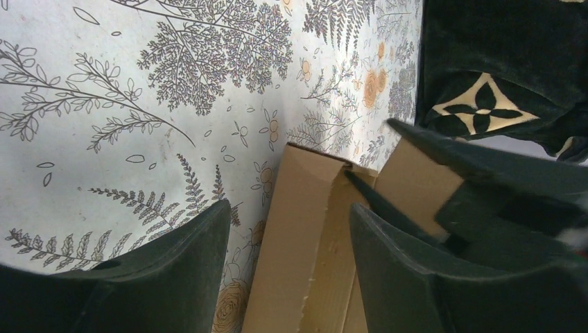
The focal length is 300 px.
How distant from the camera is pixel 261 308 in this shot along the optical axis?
0.700 ft

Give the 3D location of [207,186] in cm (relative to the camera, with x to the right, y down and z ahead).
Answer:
(-5.2, 1.0, 17.7)

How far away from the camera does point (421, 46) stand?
54.4cm

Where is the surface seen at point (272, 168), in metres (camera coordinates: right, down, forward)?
(-0.017, -0.001, 0.228)

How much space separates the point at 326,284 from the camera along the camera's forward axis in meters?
0.206

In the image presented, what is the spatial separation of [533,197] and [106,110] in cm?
20.5

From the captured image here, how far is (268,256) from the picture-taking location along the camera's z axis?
21.2cm

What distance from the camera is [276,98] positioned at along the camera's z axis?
217 millimetres

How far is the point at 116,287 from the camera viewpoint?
5.4cm

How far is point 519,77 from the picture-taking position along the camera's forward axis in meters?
0.479

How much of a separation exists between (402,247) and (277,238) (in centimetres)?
13.1

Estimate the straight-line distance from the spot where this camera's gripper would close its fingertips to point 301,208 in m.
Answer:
0.053

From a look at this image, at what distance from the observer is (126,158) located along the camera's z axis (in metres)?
0.134

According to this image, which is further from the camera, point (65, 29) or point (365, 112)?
point (365, 112)

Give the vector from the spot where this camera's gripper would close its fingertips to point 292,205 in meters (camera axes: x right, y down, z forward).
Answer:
(0.000, 0.006, 0.055)

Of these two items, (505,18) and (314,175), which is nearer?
(314,175)

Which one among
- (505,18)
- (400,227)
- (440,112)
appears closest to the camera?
(400,227)

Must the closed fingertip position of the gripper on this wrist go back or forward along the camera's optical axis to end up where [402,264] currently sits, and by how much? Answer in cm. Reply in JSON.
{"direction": "back", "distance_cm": 7.1}

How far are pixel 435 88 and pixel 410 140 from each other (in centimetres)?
41.1

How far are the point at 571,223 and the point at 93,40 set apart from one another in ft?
0.739

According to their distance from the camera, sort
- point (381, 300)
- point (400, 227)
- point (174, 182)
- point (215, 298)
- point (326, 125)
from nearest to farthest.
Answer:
1. point (381, 300)
2. point (215, 298)
3. point (174, 182)
4. point (400, 227)
5. point (326, 125)

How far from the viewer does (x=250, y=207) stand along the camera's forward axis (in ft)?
0.698

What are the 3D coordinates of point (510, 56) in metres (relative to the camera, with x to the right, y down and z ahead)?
(0.343, -0.181, 0.470)

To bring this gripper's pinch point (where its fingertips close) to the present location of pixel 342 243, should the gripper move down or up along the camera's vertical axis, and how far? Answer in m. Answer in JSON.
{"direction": "down", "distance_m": 0.034}

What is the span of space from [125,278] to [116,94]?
0.319 feet

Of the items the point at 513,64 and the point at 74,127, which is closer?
the point at 74,127

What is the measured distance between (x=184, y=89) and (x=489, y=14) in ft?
1.677
